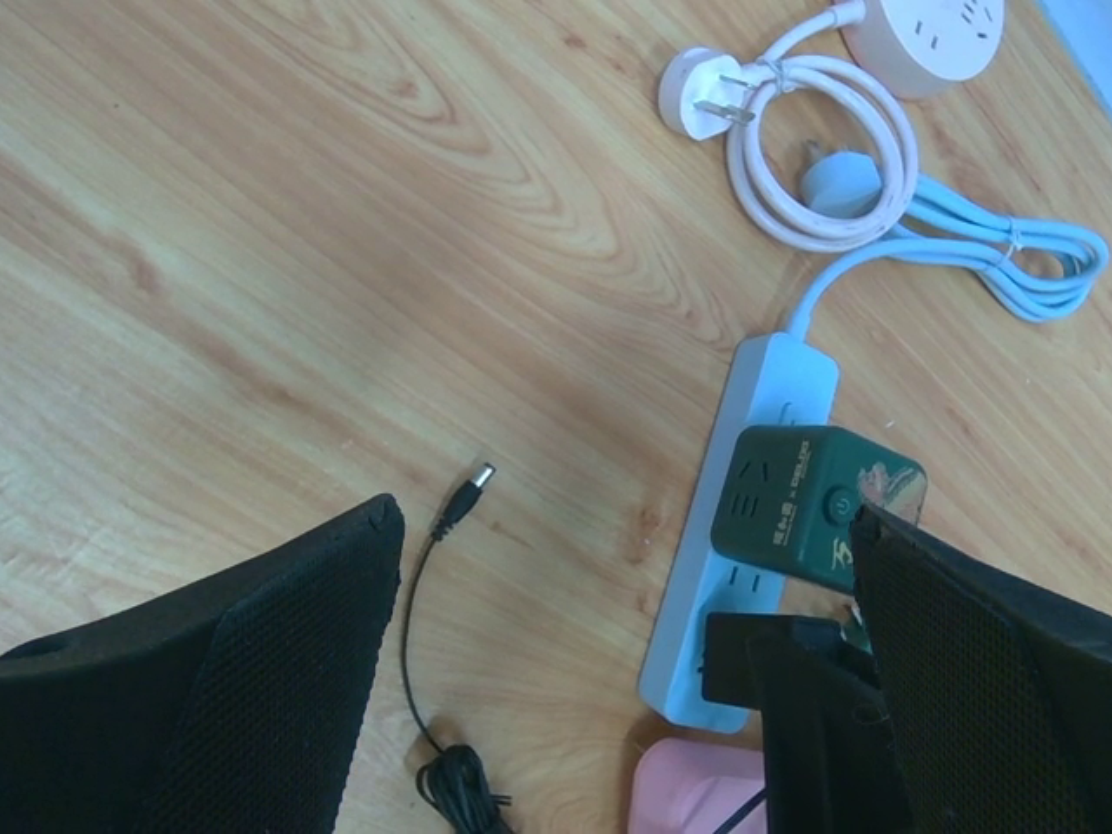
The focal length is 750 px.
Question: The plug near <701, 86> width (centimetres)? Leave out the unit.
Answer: 3.8

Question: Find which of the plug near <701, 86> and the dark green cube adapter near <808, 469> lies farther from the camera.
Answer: plug

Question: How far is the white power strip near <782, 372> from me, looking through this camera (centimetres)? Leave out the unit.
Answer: 33.5

